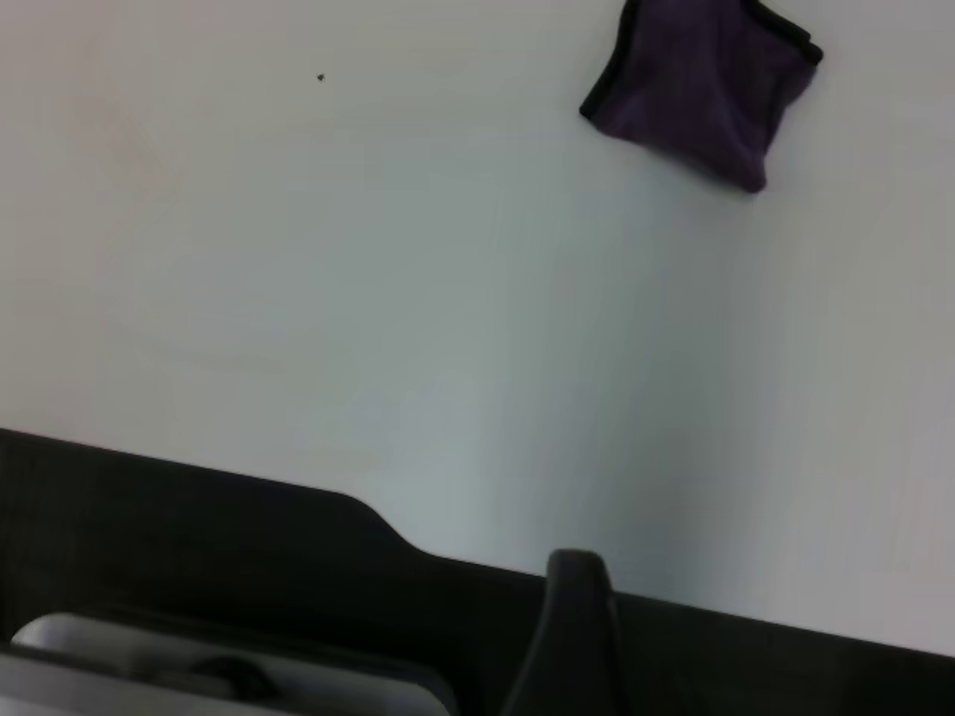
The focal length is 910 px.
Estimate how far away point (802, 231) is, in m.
0.540
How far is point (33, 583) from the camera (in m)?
0.857
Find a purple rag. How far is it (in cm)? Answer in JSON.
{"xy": [697, 87], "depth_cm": 52.9}
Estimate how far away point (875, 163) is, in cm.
54.1
